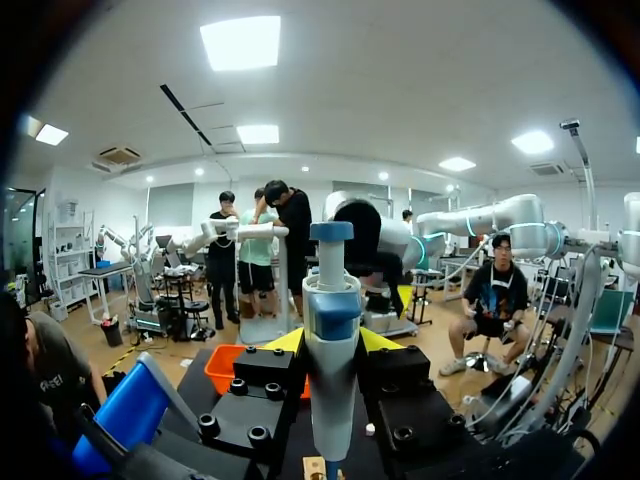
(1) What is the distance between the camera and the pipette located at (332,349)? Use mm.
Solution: 91 millimeters.
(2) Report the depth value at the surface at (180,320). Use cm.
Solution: 202.8 centimeters.
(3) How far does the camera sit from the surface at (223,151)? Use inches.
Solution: 124.4 inches.
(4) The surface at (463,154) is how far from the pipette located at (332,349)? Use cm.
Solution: 419.1 centimeters.
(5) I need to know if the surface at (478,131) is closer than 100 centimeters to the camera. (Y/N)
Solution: N.
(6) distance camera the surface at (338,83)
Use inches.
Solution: 63.1 inches.
